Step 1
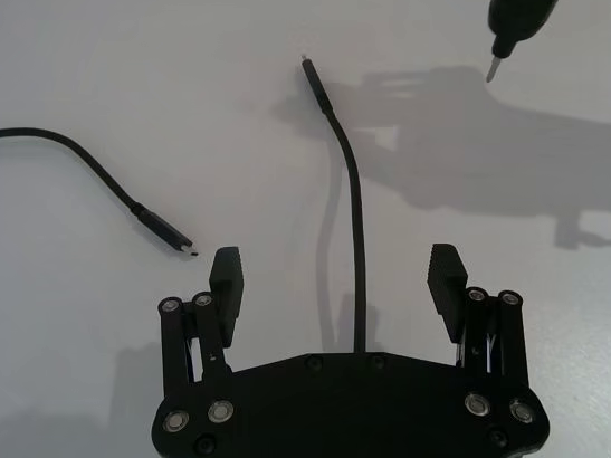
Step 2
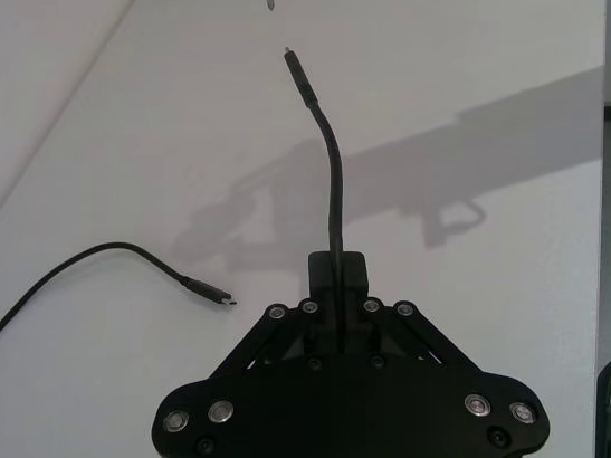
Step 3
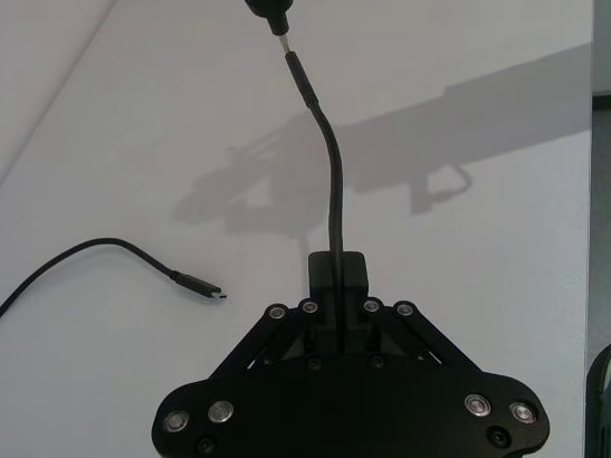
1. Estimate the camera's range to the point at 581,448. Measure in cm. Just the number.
18.9
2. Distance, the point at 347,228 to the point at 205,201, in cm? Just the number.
10.6
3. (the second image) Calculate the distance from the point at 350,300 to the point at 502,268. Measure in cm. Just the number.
13.5
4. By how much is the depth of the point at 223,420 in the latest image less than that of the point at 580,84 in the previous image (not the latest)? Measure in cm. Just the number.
21.3
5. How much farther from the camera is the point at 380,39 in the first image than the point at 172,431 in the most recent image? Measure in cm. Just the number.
20.7
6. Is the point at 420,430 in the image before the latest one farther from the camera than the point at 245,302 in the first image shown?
no
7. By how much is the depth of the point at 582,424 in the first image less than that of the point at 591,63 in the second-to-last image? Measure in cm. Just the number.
12.0
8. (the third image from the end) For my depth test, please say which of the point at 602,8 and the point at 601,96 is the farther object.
point at 602,8
